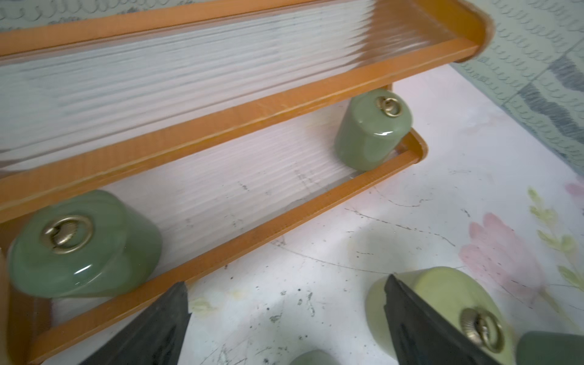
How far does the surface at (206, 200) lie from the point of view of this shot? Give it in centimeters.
26.9 cm from the camera.
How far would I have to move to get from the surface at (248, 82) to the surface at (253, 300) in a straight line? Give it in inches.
It comes to 8.2 in.
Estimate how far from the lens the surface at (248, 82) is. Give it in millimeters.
155 mm, roughly.
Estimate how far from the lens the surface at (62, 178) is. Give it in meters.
Close to 0.105 m.
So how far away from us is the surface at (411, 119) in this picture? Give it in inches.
That's 9.3 in.
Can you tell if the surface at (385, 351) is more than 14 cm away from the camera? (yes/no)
yes
